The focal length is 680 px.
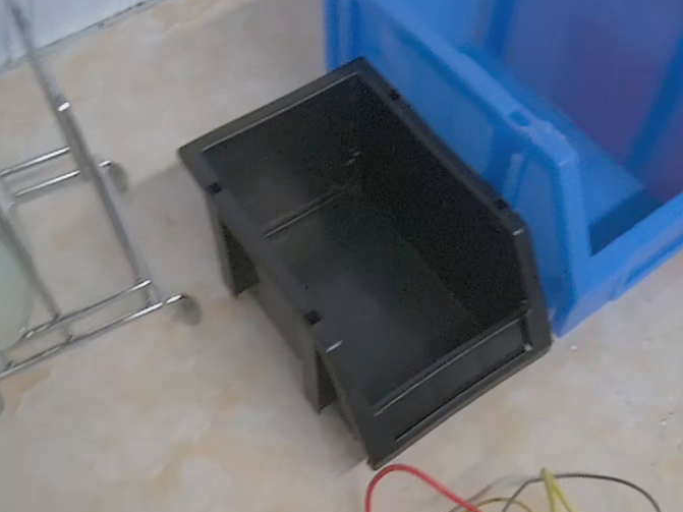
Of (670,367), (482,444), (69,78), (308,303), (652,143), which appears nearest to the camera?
(308,303)

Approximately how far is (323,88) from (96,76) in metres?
0.199

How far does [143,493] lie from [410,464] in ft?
0.457

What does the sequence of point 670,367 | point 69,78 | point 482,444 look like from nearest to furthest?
point 482,444 < point 670,367 < point 69,78

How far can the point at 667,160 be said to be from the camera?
43.1 centimetres

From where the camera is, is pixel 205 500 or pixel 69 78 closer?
pixel 205 500

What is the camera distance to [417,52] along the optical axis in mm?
374

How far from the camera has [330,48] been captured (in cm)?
44.3

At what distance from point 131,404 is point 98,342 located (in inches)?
1.72

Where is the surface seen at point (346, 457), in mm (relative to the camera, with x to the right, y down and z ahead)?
(3, 100, 346)

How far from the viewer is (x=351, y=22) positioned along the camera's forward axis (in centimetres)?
41.4

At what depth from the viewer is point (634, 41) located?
425mm

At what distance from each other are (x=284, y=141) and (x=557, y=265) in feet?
0.535

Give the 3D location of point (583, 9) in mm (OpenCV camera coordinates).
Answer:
(145, -130, 451)

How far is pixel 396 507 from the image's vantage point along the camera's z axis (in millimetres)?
330

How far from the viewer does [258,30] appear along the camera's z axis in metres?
0.544

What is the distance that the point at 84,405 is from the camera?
36.4 centimetres

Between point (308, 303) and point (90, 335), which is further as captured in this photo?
point (90, 335)

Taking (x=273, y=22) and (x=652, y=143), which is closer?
(x=652, y=143)

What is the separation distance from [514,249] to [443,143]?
67mm

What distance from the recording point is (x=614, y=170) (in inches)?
18.06

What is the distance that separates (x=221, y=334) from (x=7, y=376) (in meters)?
0.117

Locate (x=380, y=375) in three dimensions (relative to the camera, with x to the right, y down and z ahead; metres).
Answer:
(0.022, 0.063, 0.373)
